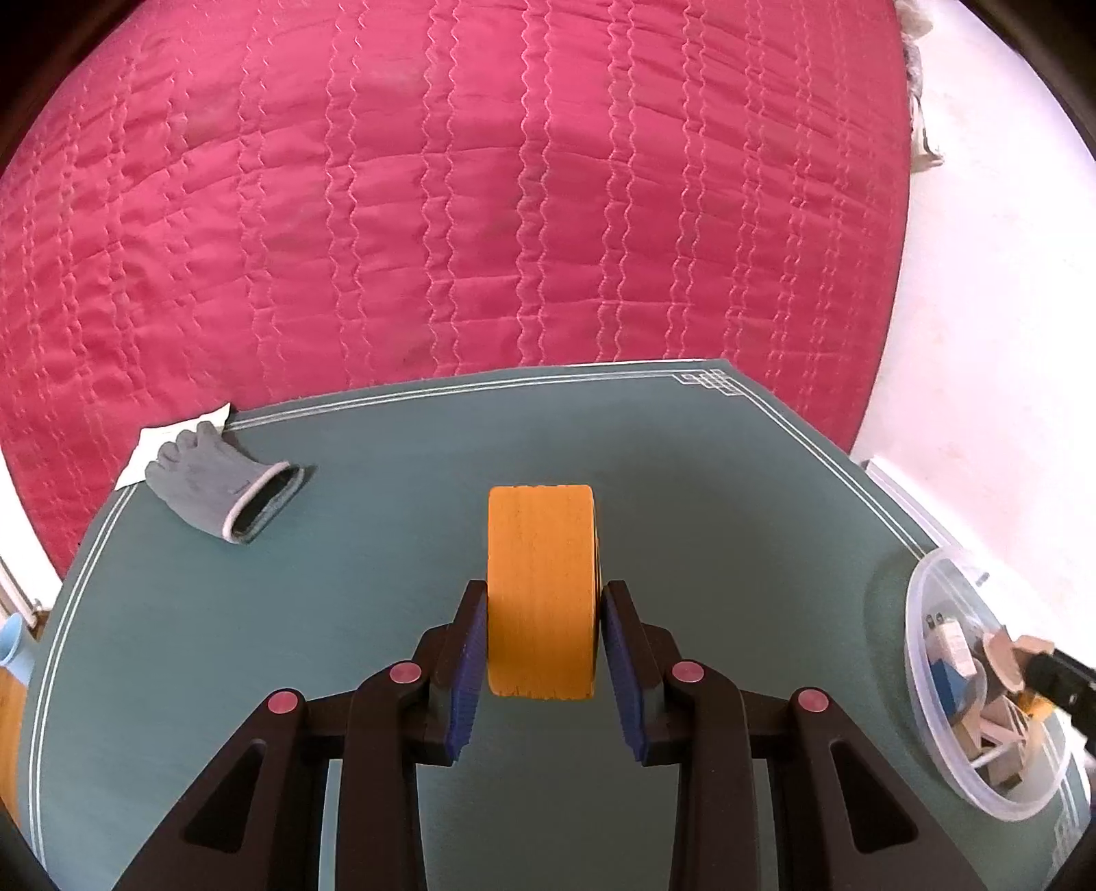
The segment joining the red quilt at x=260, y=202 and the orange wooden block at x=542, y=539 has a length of 0.446 m.
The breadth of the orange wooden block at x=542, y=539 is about 0.029 m.
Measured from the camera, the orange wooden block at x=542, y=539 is 0.109 m away.
